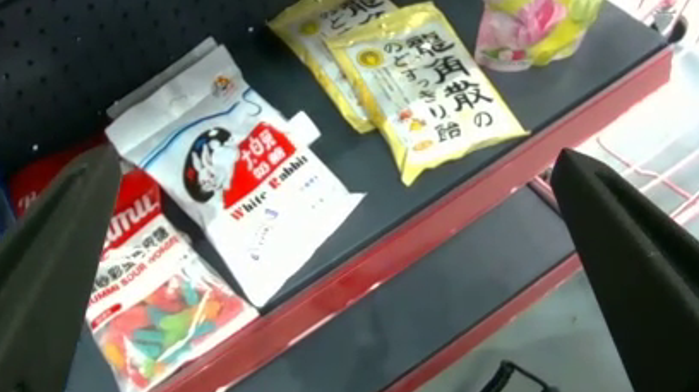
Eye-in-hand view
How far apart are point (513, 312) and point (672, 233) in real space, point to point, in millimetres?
~886 millimetres
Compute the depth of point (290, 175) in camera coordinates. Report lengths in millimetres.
About 515 millimetres.
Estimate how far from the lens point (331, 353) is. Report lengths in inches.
I'd estimate 34.4 inches.
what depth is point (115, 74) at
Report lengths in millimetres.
567 millimetres.
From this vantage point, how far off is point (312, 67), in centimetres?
I'd say 60.8 centimetres.
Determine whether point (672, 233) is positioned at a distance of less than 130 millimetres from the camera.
yes
